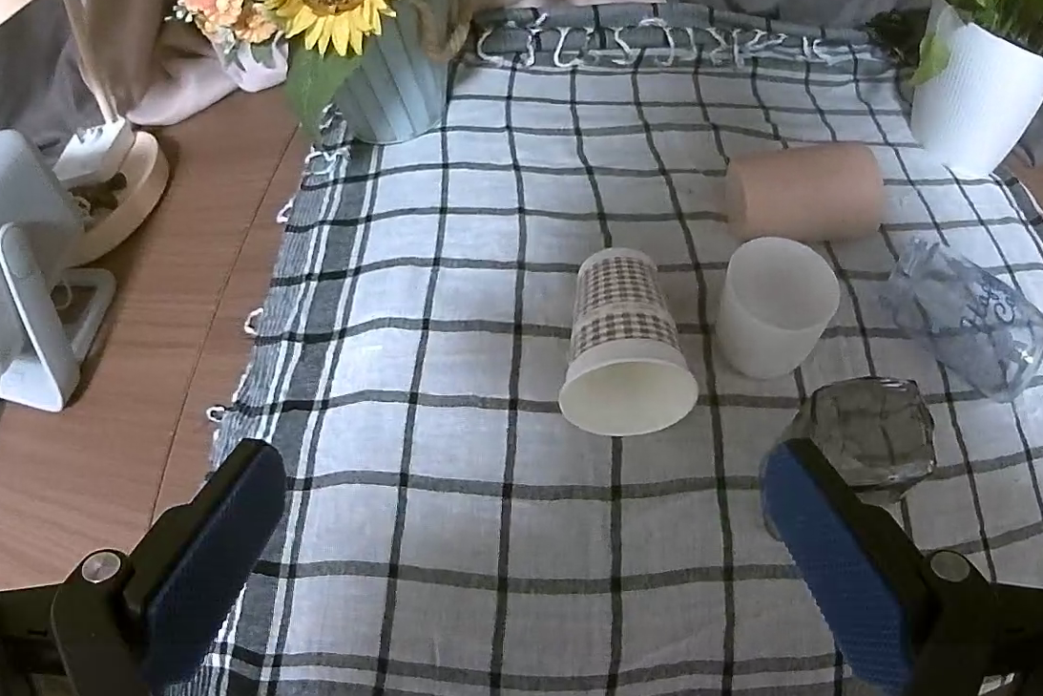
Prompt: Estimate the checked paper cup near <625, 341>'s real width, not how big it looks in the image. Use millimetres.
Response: Somewhere near 59 millimetres.

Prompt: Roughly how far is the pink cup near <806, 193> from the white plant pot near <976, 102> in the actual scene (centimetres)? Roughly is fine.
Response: Around 23 centimetres.

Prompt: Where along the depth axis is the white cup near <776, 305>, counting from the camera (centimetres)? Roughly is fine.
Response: About 30 centimetres.

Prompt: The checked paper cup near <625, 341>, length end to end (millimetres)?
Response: I make the checked paper cup near <625, 341> about 104 millimetres.

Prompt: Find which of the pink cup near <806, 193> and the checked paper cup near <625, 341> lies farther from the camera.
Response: Farther: the pink cup

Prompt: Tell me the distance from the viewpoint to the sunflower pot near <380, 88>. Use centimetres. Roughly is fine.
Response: That's 45 centimetres.

